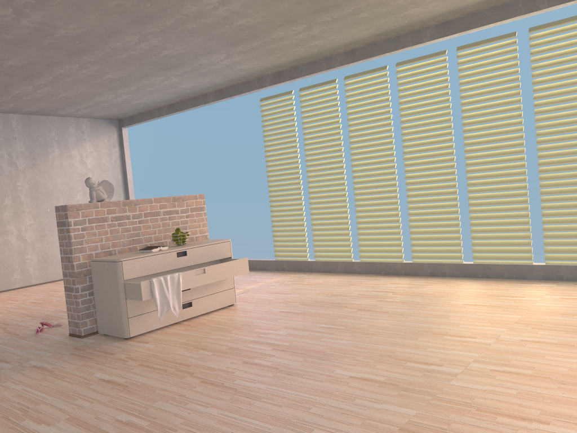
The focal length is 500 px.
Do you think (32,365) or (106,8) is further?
(106,8)

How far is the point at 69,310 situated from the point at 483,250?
374 centimetres

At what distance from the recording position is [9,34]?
404 centimetres

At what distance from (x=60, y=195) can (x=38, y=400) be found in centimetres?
547

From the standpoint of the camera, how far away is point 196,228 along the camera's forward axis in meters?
4.88

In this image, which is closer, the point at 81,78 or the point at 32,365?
the point at 32,365

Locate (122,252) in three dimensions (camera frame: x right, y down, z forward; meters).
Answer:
(-1.41, 0.30, 4.25)

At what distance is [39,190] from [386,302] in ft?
18.3

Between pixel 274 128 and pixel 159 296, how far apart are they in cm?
317

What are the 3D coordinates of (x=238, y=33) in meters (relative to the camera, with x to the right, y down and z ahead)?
(-0.46, -1.66, 4.54)

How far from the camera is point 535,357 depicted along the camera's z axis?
2632mm

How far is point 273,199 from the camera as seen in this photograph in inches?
253

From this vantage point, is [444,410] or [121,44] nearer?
[444,410]

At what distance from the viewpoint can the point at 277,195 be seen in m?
6.35

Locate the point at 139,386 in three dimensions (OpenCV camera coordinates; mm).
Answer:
(-823, 938, 2760)

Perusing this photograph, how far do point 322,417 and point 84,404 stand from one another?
1.27 meters

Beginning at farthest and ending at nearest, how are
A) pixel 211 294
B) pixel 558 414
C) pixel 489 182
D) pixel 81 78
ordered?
pixel 81 78 → pixel 489 182 → pixel 211 294 → pixel 558 414

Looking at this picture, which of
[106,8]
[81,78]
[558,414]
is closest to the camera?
[558,414]

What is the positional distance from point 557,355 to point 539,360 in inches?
5.0

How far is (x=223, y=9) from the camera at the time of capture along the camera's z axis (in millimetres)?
3930

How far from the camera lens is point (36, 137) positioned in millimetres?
7321

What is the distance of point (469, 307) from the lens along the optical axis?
3761 mm

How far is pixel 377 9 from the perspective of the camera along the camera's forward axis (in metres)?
4.27
